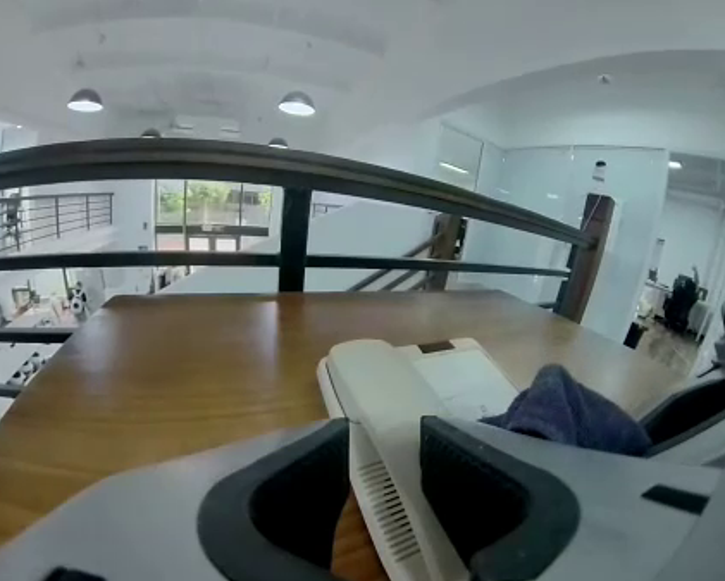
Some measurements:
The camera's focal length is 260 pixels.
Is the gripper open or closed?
The gripper is open, with a gap between its two black fingers.
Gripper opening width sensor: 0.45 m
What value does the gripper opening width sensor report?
0.45 m
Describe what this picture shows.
A gripper with two black fingers is over a cream-coloured desk phone on a brown table, with a dark bluish cloth beside it and a railing overlooking a bright, white-walled indoor space behind.
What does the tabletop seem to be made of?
It seems to be made of brown wood.
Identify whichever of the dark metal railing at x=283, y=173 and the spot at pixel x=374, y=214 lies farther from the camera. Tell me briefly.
The farther one is the spot at pixel x=374, y=214.
